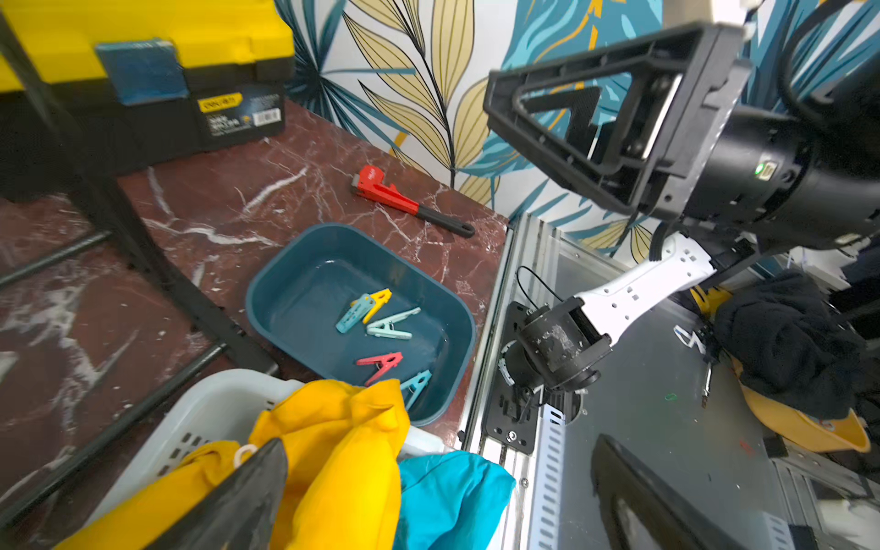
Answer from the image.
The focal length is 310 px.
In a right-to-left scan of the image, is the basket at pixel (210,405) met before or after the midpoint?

after

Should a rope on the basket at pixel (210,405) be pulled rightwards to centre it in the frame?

yes

